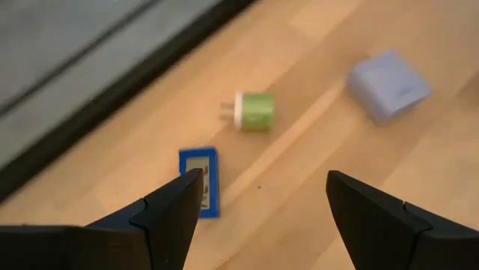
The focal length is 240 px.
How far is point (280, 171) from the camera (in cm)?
22.2
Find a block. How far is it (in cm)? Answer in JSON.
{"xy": [388, 87], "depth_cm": 21.4}
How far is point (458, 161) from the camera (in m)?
0.210
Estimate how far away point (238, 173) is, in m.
0.225
